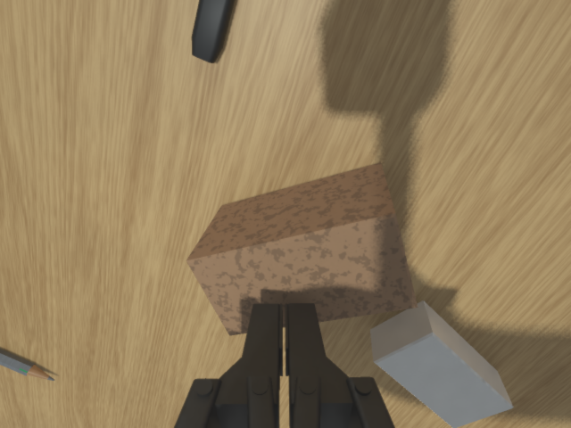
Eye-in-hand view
Is the camera more than 5 cm away from the box near (307, 251)? Yes or no?
Answer: yes
Need depth of the plug near (211, 28) from the camera. Measure in cm. Digits only.
Answer: 12.3
Along the viewing direction, how far away is the block near (438, 366) (cm)? Digits only.
Answer: 16.8
